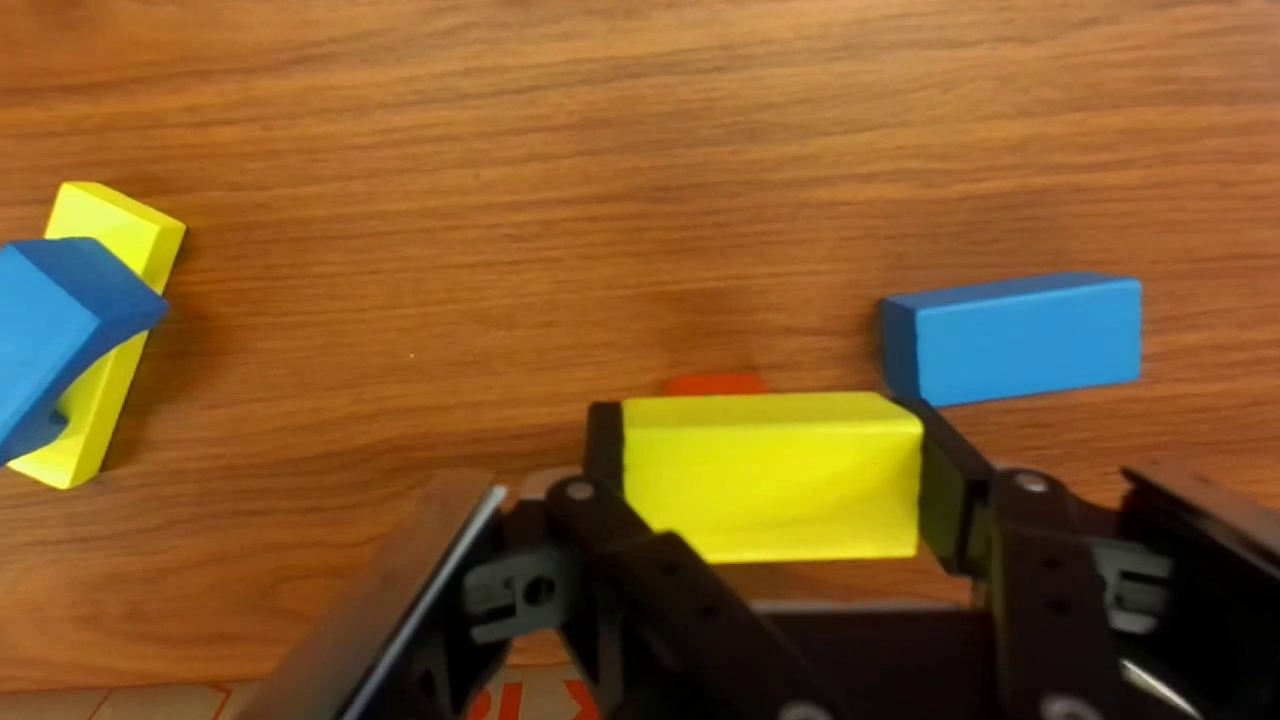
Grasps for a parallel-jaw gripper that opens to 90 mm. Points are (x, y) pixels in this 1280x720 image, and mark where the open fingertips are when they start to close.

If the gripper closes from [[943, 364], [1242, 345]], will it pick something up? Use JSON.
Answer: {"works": false, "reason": "finger_hits_object"}

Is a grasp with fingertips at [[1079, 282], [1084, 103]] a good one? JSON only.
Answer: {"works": false, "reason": "finger_hits_object"}

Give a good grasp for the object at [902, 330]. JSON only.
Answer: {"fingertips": [[981, 244], [988, 409]]}

